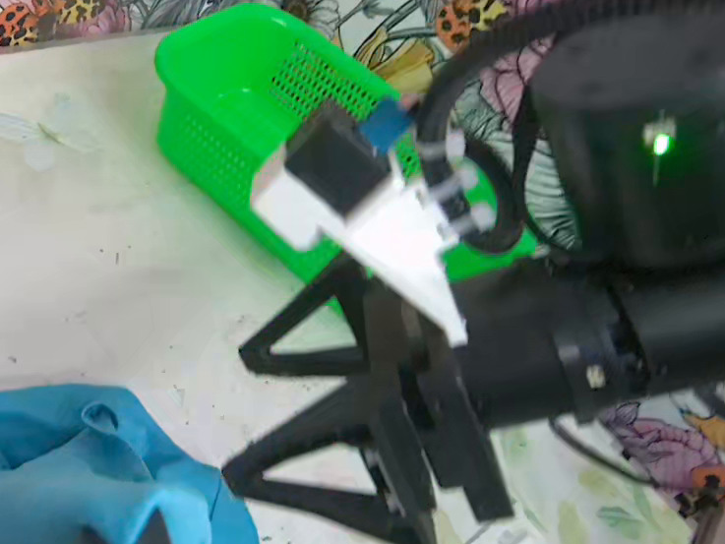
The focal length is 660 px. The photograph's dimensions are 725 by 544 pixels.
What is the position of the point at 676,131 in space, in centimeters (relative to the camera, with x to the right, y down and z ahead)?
(8.6, -4.1, 23.3)

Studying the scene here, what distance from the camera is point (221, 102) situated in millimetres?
744

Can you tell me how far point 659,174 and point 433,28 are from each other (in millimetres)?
612

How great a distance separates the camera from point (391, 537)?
0.286 m

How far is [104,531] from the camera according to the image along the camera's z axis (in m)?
0.086

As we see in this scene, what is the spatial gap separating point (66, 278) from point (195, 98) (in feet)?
0.620

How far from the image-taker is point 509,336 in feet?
0.949

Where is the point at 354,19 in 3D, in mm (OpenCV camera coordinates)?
(-12, -299, 850)

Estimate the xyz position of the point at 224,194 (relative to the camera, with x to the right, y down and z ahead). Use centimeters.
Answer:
(-13.2, -7.0, 63.3)

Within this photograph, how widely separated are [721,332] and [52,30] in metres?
0.654

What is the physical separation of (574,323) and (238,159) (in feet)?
1.218

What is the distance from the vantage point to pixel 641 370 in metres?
0.293

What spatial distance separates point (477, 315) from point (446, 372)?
0.036 m

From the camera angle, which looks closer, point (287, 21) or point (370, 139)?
point (370, 139)

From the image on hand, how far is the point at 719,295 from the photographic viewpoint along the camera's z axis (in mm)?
282

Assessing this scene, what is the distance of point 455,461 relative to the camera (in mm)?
275

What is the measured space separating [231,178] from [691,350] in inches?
16.27

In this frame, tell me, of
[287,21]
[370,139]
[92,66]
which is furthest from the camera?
[287,21]

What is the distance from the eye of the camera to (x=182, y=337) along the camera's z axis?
52.9 cm

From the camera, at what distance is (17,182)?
51.4 centimetres

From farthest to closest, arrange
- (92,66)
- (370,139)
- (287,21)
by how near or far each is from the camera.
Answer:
(287,21)
(92,66)
(370,139)

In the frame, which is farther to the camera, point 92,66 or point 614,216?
point 92,66
